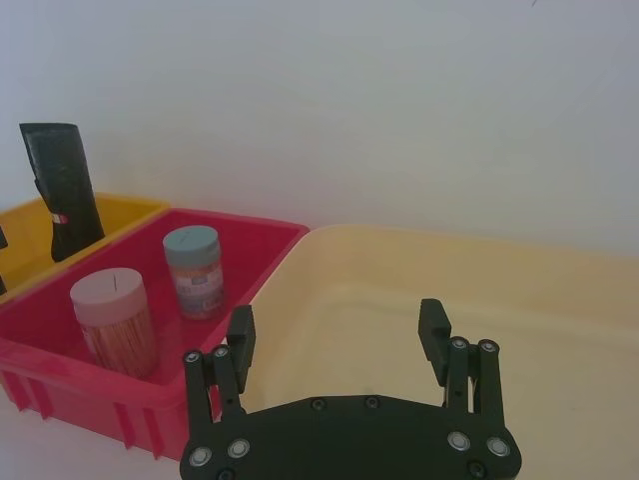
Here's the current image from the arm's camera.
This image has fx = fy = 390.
(1) For this image, is the surface at 304,120 less than 290 millimetres away from the camera? Yes or no?
Solution: no
(2) For this image, is the surface at 101,341 less than 200 millimetres away from the camera? Yes or no?
Solution: no
(3) For this image, is the surface at 371,328 less than 600 millimetres away from the camera? Yes or no?
Solution: yes
(4) For this image, is the surface at 371,380 less than 100 millimetres away from the camera? Yes or no?
Solution: no
